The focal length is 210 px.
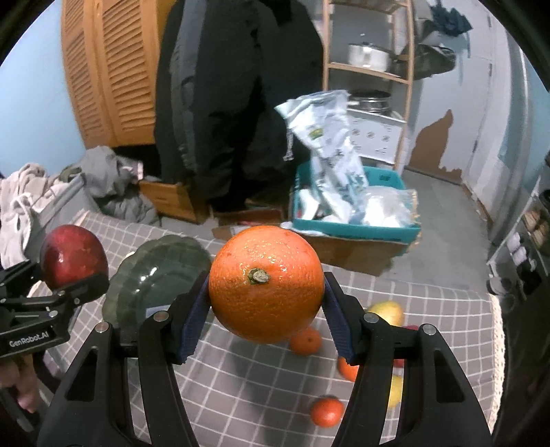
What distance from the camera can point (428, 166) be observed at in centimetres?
128.1

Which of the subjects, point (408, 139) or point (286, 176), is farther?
point (408, 139)

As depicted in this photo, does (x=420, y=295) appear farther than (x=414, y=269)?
No

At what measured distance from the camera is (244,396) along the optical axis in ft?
0.729

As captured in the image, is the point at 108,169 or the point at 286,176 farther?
the point at 108,169

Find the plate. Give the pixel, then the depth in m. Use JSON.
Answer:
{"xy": [155, 275], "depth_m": 0.384}

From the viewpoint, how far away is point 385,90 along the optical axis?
2.316ft

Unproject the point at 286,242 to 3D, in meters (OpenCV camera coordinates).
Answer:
(0.009, 0.009, 0.100)

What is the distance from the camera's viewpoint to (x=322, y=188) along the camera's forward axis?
1.784ft

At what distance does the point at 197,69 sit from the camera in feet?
1.378

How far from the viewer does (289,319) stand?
8.7 cm

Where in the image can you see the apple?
(72, 256)

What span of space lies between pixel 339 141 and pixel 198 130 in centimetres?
39.0

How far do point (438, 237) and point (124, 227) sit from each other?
4.497 feet

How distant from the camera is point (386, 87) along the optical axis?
2.284ft

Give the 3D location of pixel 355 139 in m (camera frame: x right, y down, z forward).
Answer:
(0.301, -0.280, 0.633)

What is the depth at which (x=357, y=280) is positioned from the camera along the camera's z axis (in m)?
0.340

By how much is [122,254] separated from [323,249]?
51.6 cm

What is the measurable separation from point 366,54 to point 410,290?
0.692 metres
